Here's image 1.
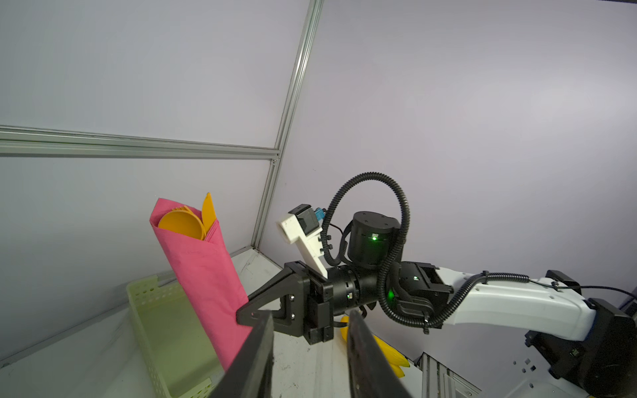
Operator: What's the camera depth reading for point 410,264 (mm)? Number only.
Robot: 342
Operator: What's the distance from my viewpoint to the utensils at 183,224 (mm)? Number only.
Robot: 236
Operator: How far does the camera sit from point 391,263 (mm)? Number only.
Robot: 297
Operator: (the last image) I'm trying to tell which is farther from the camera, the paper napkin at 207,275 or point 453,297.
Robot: point 453,297
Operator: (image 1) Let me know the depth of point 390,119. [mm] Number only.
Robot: 685
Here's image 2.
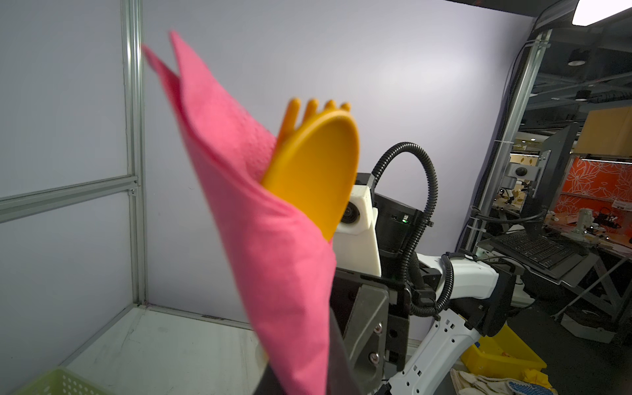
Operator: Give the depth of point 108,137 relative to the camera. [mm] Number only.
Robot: 575
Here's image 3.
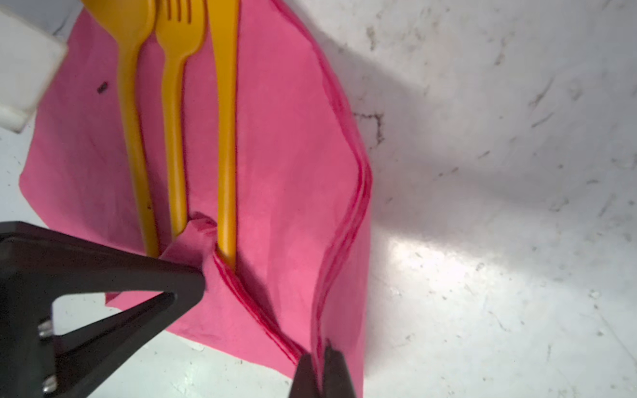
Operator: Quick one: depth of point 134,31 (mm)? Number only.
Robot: 129
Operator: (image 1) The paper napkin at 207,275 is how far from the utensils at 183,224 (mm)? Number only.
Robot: 57
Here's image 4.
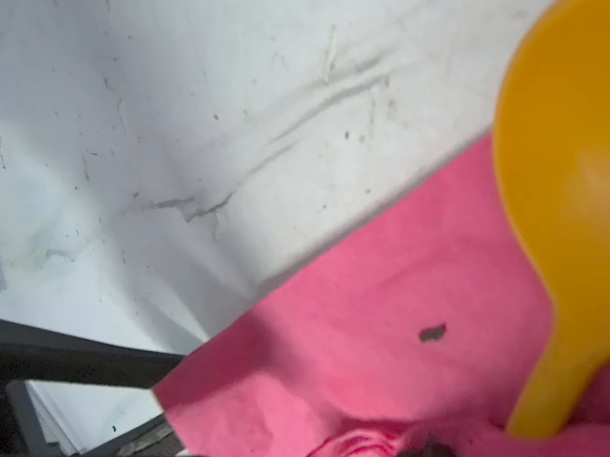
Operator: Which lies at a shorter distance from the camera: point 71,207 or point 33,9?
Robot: point 33,9
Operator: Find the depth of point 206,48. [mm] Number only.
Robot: 114
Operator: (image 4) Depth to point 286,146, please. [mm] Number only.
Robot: 102
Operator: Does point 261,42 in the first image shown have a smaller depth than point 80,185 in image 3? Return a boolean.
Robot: False
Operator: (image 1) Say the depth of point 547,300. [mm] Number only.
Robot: 274
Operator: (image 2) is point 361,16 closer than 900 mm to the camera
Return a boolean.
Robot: True
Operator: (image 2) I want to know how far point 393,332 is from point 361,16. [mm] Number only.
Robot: 648
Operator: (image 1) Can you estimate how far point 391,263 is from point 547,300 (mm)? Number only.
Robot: 189
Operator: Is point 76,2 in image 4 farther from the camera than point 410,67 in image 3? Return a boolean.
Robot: True
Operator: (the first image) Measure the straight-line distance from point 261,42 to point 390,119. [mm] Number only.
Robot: 422
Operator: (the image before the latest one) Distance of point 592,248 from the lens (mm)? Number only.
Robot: 103
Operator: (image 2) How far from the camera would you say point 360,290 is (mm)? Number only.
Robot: 169
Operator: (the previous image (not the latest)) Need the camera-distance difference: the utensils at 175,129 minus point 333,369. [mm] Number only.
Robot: 55
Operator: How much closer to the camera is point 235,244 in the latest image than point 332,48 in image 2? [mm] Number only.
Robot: 446
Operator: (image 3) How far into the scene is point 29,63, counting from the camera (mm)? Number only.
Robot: 95
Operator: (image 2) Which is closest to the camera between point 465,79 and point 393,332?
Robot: point 393,332
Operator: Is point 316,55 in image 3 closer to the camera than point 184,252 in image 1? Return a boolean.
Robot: True
